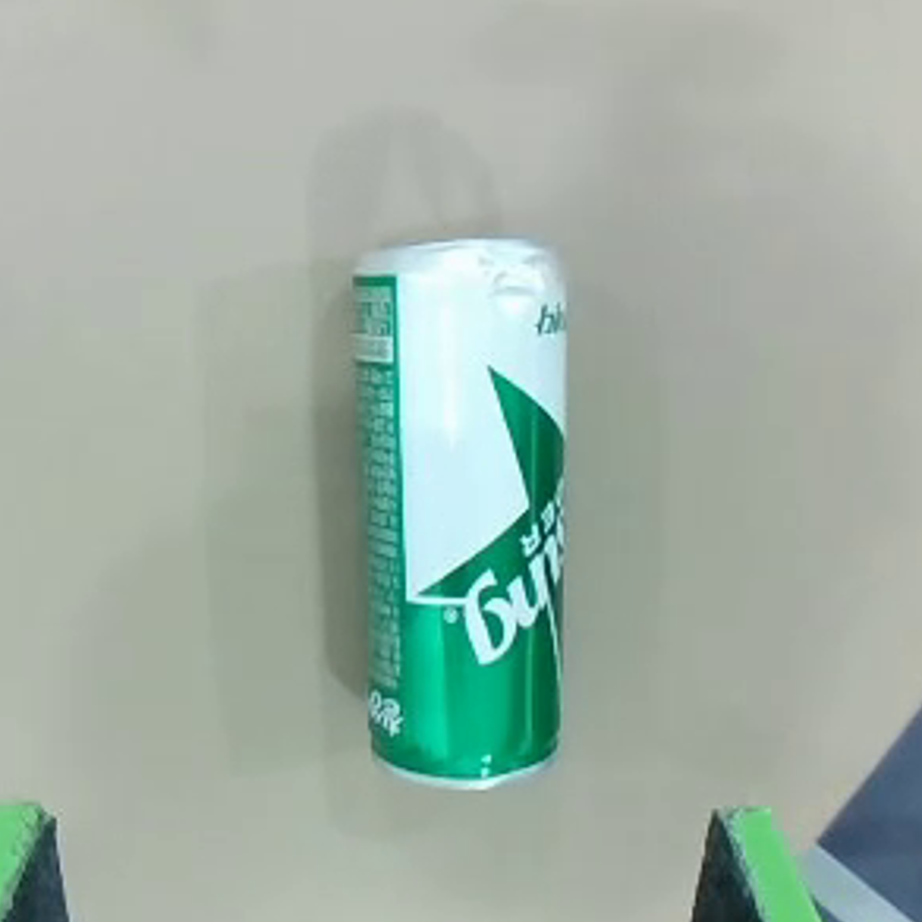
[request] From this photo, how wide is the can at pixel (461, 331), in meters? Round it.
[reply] approximately 0.05 meters
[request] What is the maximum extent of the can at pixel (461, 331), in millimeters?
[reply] approximately 135 millimeters
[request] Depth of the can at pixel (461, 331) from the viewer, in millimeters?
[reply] approximately 260 millimeters
